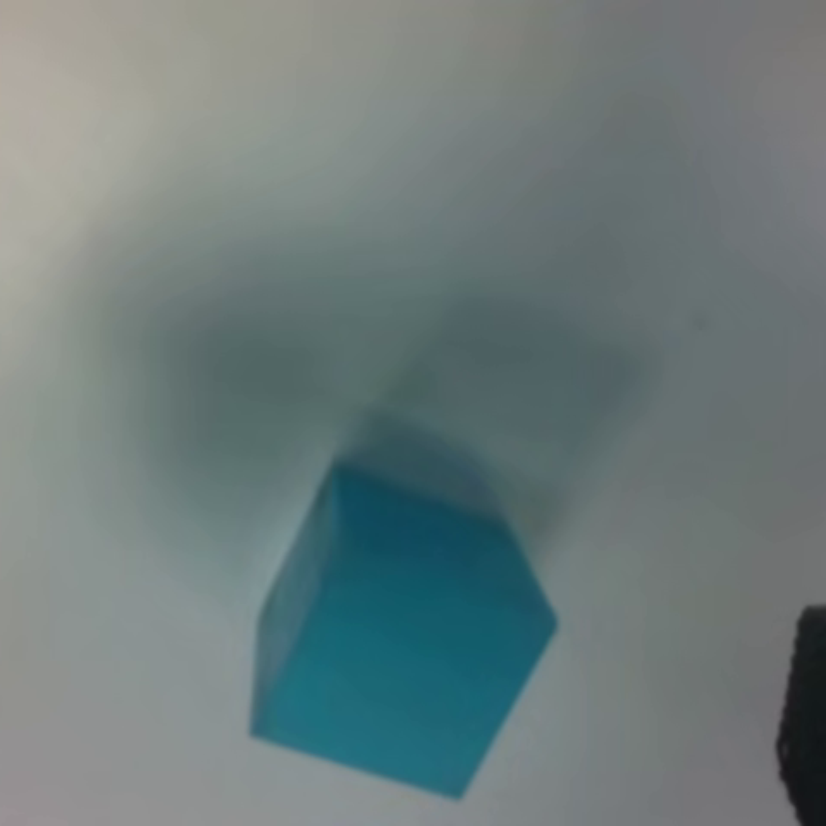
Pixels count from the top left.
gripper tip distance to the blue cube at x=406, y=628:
4.2 centimetres
